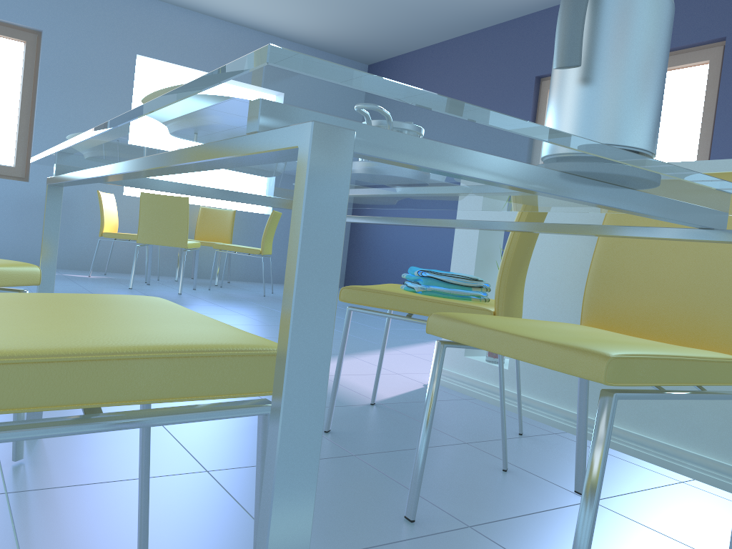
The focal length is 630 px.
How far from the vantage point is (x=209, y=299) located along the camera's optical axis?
4410 mm

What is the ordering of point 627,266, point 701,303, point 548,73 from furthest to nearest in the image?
point 548,73 > point 627,266 > point 701,303

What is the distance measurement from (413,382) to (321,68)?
207cm

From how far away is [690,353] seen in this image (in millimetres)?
945

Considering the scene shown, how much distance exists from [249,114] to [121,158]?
0.62 meters

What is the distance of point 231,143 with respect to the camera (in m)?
0.49

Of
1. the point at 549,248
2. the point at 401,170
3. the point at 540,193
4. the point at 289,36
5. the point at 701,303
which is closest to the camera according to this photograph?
the point at 540,193

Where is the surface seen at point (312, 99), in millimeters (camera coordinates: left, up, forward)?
(37, 121, 436)

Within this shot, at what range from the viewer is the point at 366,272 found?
679cm

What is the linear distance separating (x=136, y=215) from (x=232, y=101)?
5.73 meters

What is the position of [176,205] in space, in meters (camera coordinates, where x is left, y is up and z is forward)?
(1.35, 0.49, 4.53)

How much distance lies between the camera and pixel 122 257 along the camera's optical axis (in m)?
5.79

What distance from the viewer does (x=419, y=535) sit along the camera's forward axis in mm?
1092

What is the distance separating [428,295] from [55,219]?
0.87m

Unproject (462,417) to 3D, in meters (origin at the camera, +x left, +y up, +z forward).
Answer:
(-0.29, -0.44, 1.94)

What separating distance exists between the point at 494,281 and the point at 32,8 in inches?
190

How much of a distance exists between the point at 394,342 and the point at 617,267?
2167 millimetres

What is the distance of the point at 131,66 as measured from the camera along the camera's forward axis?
5678mm

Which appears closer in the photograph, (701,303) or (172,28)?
(701,303)

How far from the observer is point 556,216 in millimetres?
2001

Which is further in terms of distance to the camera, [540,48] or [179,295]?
[540,48]

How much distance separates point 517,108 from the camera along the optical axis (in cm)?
514

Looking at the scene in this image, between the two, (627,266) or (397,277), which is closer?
(627,266)
